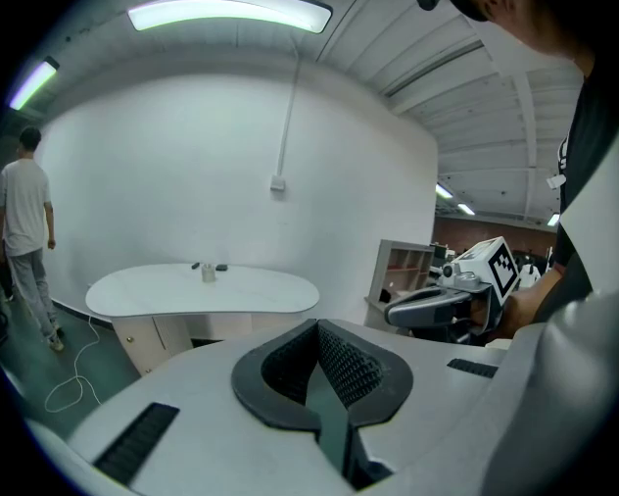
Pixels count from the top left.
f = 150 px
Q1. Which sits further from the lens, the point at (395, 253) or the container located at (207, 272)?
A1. the point at (395, 253)

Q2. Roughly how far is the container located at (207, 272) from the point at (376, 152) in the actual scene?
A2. 1.532 m

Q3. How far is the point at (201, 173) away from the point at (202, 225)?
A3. 0.343 m

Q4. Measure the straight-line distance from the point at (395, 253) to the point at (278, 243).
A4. 1.077 m

